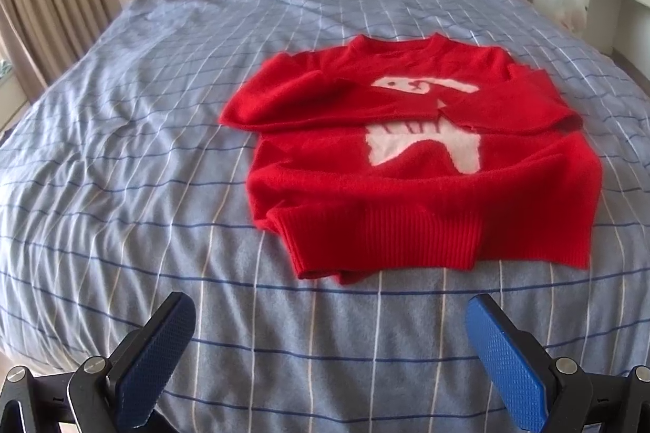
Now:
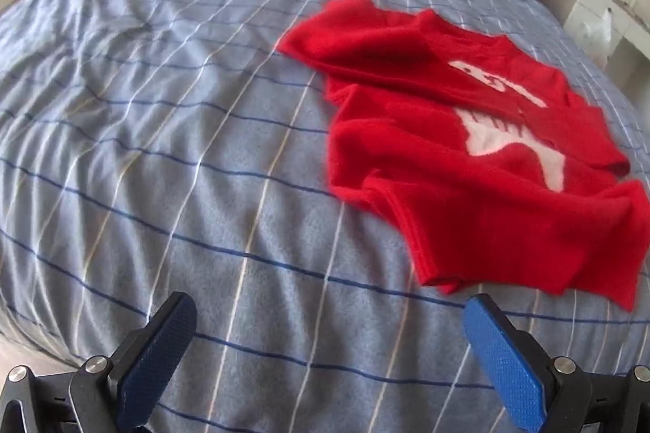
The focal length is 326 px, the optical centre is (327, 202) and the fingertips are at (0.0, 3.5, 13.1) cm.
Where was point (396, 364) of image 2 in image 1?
[314, 344]
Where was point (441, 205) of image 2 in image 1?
[321, 218]
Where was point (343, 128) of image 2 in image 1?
[253, 177]
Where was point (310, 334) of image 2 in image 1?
[248, 328]
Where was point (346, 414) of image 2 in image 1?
[291, 390]
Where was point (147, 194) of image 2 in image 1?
[141, 252]
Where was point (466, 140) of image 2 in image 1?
[368, 154]
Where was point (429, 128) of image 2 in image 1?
[332, 155]
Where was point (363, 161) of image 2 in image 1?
[272, 197]
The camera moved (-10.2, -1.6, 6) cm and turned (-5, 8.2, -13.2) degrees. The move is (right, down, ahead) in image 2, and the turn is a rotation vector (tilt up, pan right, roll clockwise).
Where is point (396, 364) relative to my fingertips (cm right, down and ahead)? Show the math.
Same point in image 1: (314, 344)
Lens distortion: significant, but it mostly cancels in the depth
Without the rotation = (314, 344) rotated by (5, -8.2, 13.2) degrees = (239, 302)
Shift in x = 239 - 396 = -157 px
Pixels from centre = 239 - 327 = -88 px
Depth = (focal length × move right - pixels from centre × move ahead) / shift = (326 × (-10.2) - (-88) × 6) / (-157) = (-3325.2 - (-528)) / (-157) = -2797.2 / (-157) = 17.8 cm
Right of the camera ≈ 4.2 cm
Down from the camera ≈ 9.8 cm
From the fingertips = (right, down, depth) - fingertips = (4.2, 9.8, 17.8) - (0.0, 3.5, 13.1) = (4.2, 6.3, 4.7) cm
Between the fingers? no
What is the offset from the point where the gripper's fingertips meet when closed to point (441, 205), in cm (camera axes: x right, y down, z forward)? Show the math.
Same point in image 1: (321, 218)
Lens distortion: small
Without the rotation = (321, 218) rotated by (5, -8.2, 13.2) degrees = (274, 183)
Shift in x = 274 - 441 = -167 px
Pixels from centre = 274 - 327 = -53 px
Depth = (focal length × move right - pixels from centre × move ahead) / shift = (326 × (-10.2) - (-53) × 6) / (-167) = (-3325.2 - (-318)) / (-167) = -3007.2 / (-167) = 18.0 cm
Right of the camera ≈ 6.5 cm
Down from the camera ≈ 0.2 cm
From the fingertips = (right, down, depth) - fingertips = (6.5, 0.2, 18.0) - (0.0, 3.5, 13.1) = (6.5, -3.3, 4.9) cm
Between the fingers? no
